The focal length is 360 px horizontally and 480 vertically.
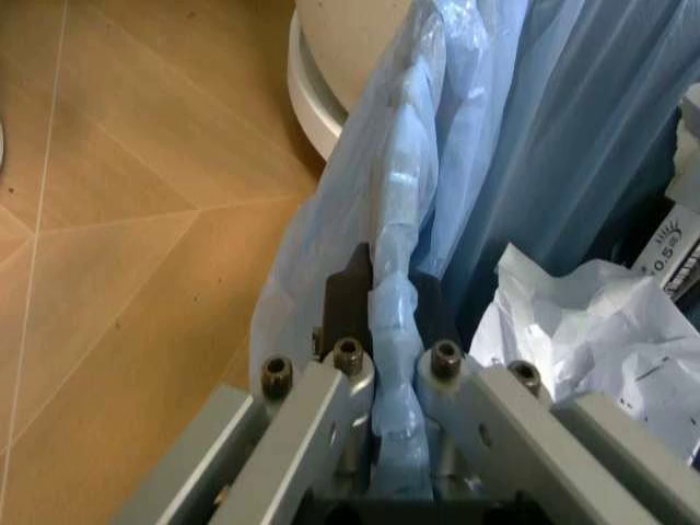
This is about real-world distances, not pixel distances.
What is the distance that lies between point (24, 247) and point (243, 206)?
26.1 cm

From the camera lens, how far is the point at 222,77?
60.0cm

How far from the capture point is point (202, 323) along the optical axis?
1.421 feet

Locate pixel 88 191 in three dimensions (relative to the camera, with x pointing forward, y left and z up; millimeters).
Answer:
(471, 347, 71)

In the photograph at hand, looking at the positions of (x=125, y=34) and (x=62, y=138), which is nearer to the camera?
(x=62, y=138)

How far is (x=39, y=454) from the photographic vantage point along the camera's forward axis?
1.158 feet

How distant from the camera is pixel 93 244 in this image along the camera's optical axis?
444 mm

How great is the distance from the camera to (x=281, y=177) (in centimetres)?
54.2

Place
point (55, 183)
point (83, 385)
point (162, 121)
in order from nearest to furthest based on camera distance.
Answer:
point (83, 385) < point (55, 183) < point (162, 121)

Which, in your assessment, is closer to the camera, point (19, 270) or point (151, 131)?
point (19, 270)

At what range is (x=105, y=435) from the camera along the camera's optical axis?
1.210 feet

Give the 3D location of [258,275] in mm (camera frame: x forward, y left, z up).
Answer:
(471, 116, -12)

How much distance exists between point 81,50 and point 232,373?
1.583ft

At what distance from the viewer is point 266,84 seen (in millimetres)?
612

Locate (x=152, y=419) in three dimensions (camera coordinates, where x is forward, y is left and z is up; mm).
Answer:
(382, 211, -128)

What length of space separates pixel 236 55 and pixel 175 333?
397 mm

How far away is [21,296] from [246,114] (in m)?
0.347

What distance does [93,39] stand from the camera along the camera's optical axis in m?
0.580

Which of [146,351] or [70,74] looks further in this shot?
[70,74]

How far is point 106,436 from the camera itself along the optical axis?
1.208ft

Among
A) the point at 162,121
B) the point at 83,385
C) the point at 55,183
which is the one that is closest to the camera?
the point at 83,385

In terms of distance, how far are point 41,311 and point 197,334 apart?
0.175 meters

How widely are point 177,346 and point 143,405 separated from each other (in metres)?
0.058
